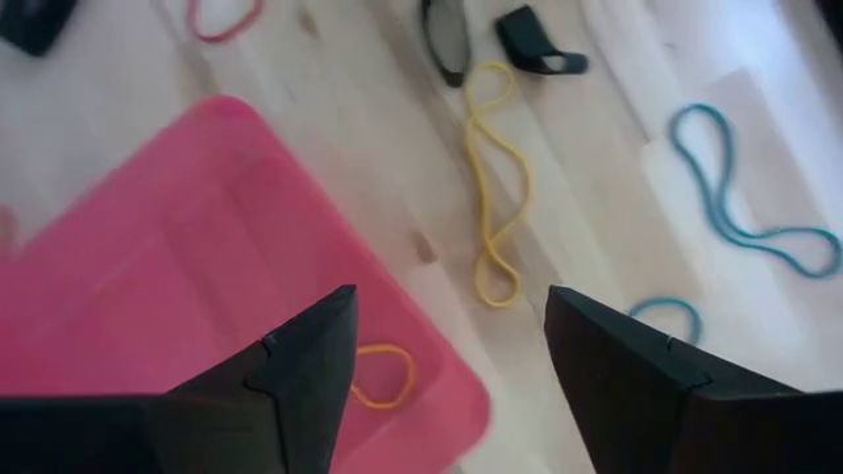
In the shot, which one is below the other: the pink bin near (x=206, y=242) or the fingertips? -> The fingertips
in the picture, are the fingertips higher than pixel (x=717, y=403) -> Yes
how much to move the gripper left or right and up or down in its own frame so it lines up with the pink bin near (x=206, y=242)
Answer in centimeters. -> 13 cm to the left, 3 cm down
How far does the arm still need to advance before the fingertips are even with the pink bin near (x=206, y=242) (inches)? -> Approximately 5 in
